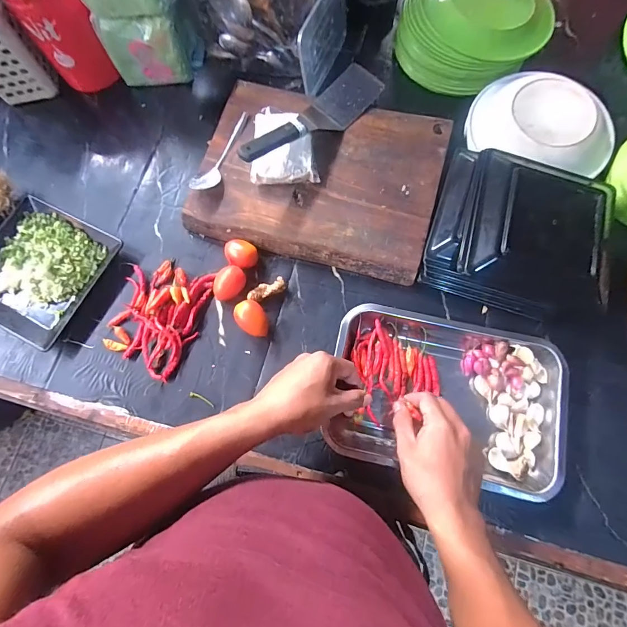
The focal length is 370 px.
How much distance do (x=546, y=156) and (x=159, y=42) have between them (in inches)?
24.76

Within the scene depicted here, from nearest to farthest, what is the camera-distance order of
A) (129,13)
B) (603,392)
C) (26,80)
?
(603,392) < (129,13) < (26,80)

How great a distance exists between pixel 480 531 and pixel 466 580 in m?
0.046

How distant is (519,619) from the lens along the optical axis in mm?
317

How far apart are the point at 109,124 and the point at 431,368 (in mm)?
704

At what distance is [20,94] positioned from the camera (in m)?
0.649

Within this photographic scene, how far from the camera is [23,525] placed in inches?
11.06

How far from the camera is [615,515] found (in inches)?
18.07

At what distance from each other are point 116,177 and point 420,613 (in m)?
0.715

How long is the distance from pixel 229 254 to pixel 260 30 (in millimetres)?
377

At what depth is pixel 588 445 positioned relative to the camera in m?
0.478

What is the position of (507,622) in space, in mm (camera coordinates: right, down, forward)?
(166, 265, 313)

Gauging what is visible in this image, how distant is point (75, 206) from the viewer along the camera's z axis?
0.609 m

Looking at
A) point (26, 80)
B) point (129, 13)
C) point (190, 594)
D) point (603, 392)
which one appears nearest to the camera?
point (190, 594)

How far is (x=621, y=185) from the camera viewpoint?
0.553 meters

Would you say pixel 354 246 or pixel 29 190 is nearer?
pixel 354 246

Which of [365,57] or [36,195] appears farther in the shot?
[365,57]

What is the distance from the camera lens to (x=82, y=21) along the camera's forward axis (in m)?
0.571

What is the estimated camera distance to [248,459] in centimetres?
49.8

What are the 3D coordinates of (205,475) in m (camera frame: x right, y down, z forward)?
(-0.104, 0.156, 0.351)

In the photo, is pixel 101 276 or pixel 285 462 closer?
pixel 285 462

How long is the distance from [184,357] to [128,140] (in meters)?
0.418

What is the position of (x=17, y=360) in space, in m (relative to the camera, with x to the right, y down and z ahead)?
(-0.443, 0.071, 0.546)
